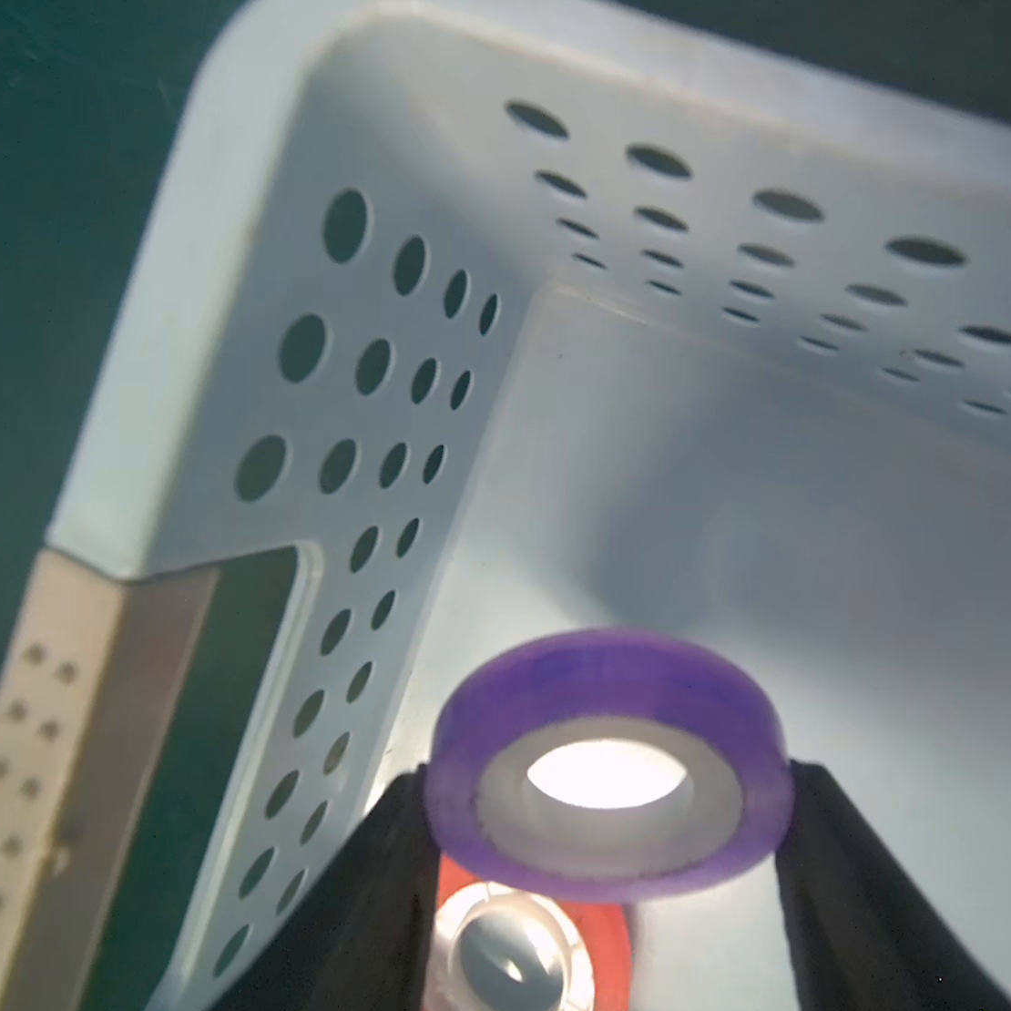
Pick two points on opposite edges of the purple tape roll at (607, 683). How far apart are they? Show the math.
True size ≈ 4.8 cm
Edge pixels: (429, 765), (788, 765)
Apparent size = 788 - 429 = 359 px
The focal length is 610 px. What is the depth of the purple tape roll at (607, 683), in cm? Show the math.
Depth = focal length * true size / apparent size = 610 * 4.8 / 359 = 8.2 cm
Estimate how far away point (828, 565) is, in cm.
13.1
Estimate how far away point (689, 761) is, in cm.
8.5
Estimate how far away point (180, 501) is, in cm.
6.9
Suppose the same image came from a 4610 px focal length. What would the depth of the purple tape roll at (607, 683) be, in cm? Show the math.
Depth = focal length * true size / apparent size = 4610 * 4.8 / 359 = 61.6 cm
